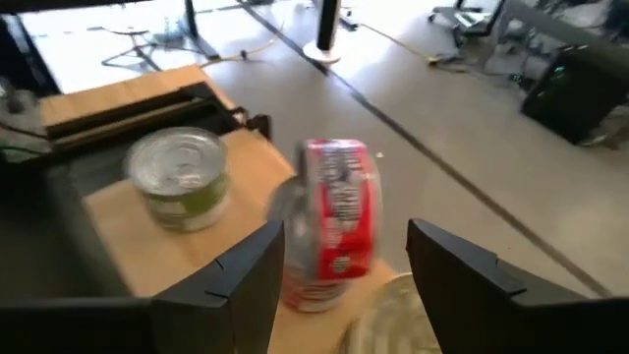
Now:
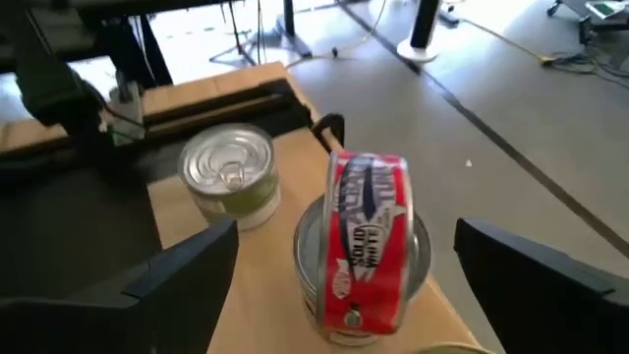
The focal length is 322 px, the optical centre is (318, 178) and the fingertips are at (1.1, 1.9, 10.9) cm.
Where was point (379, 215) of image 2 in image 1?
[352, 181]
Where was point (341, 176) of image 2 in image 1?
[318, 156]
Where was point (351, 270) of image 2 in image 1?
[340, 225]
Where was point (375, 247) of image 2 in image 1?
[354, 205]
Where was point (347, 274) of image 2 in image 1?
[337, 229]
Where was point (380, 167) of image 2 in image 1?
[347, 148]
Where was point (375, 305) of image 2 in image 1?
[357, 251]
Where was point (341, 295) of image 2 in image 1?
[334, 246]
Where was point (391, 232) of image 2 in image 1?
[364, 193]
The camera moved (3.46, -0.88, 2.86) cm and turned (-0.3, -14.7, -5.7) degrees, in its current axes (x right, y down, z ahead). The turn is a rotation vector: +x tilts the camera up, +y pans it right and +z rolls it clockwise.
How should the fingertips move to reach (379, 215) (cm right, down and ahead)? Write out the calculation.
Same point in image 1: (352, 181)
Lens distortion: small
With the camera's turn undone = (352, 181) rotated by (0.3, 14.7, 5.7) degrees = (439, 187)
Disparity in x = 439 - 379 = 60 px
Pixels from centre = 439 - 318 = 121 px
Depth = (focal length * move right - pixels from centre * move ahead) / disparity = (322 * 3.46 - 121 * 2.86) / 60 = (1114.12 - 346.06) / 60 = 768.06 / 60 = 12.8 cm
Right of the camera = (x - centre x) * depth / focal length = (379 - 318) * 12.8 / 322 = 2.4 cm
Down from the camera = (y - centre y) * depth / focal length = (215 - 178) * 12.8 / 322 = 1.5 cm
From the fingertips = (right, down, depth) - fingertips = (2.4, 1.5, 12.8) - (1.1, 1.9, 10.9) = (1.3, -0.4, 1.9) cm
Between the fingers? no
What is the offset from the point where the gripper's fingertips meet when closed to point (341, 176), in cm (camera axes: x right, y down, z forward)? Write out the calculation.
Same point in image 1: (318, 156)
Lens distortion: small
With the camera's turn undone = (318, 156) rotated by (0.3, 14.7, 5.7) degrees = (405, 158)
Disparity in x = 405 - 341 = 64 px
Pixels from centre = 405 - 318 = 87 px
Depth = (focal length * move right - pixels from centre * move ahead) / disparity = (322 * 3.46 - 87 * 2.86) / 64 = (1114.12 - 248.82) / 64 = 865.3 / 64 = 13.5 cm
Right of the camera = (x - centre x) * depth / focal length = (341 - 318) * 13.5 / 322 = 1.0 cm
Down from the camera = (y - centre y) * depth / focal length = (176 - 178) * 13.5 / 322 = -0.1 cm
From the fingertips = (right, down, depth) - fingertips = (1.0, -0.1, 13.5) - (1.1, 1.9, 10.9) = (-0.1, -2.0, 2.6) cm
Between the fingers? no
